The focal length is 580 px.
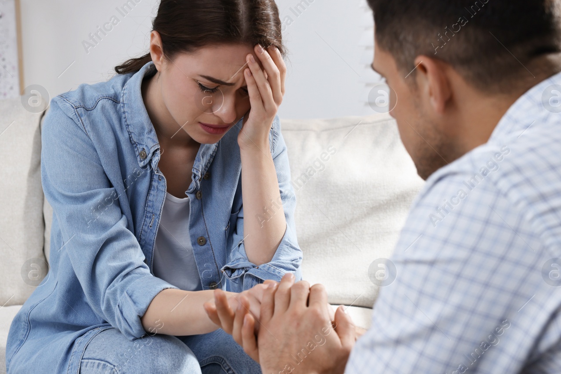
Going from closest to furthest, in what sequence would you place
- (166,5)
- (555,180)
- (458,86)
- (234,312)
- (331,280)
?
(555,180) < (458,86) < (234,312) < (166,5) < (331,280)

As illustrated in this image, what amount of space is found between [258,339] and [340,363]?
137 millimetres

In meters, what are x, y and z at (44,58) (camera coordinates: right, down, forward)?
(-1.01, -0.55, 2.50)

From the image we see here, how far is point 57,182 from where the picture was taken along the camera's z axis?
3.61 ft

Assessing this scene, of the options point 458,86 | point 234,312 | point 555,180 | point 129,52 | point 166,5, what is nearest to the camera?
point 555,180

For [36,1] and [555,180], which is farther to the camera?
[36,1]

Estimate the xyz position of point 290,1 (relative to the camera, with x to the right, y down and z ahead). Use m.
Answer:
(0.04, -0.72, 2.23)

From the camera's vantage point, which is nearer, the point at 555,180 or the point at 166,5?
the point at 555,180

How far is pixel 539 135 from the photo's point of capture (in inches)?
23.4

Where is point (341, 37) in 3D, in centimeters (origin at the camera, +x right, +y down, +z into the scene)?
(24, -58, 223)

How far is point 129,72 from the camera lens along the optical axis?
130cm

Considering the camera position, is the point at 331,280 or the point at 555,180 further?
the point at 331,280

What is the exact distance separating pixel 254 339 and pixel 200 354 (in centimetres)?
24

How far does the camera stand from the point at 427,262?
0.58 meters

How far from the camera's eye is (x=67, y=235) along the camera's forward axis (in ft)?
3.56

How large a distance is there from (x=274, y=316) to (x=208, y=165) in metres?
0.44

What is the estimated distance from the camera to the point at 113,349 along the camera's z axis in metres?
1.01

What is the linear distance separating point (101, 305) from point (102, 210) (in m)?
0.18

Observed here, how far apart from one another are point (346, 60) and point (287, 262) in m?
1.24

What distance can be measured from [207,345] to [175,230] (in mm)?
257

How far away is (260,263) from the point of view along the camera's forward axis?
1.22 meters

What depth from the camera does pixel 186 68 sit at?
1126 millimetres

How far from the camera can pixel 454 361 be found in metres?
0.57
